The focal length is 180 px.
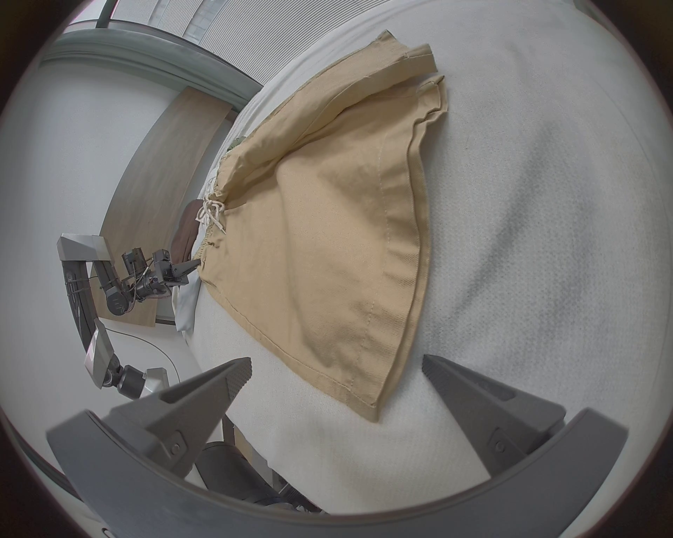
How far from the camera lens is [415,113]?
0.10 metres

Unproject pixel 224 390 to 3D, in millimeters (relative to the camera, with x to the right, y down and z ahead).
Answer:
(-48, 52, 62)

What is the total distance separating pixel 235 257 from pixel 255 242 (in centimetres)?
6.3

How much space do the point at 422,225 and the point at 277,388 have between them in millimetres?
161

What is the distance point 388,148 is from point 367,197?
3.3cm

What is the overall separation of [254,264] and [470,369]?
0.696 feet

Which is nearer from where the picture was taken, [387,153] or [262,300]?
[387,153]

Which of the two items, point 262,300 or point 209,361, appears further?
point 209,361

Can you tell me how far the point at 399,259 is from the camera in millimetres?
87

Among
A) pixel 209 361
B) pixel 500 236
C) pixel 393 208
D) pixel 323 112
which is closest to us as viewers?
pixel 500 236

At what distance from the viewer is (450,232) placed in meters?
0.08

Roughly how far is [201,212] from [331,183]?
0.49 metres

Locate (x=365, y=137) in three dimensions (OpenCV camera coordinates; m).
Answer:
(0.023, -0.101, 0.119)

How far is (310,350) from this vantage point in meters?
0.11

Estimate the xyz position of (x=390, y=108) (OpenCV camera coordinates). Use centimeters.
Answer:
(4.2, -12.5, 10.7)

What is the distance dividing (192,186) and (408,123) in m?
1.20

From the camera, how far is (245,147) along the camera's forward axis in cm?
19.8

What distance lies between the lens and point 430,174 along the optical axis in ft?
0.28

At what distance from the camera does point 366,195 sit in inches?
4.11

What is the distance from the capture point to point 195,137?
772 millimetres

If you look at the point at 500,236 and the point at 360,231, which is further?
the point at 360,231

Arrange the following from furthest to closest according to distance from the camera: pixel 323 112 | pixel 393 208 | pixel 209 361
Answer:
pixel 209 361, pixel 323 112, pixel 393 208

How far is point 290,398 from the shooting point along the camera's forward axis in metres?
0.12
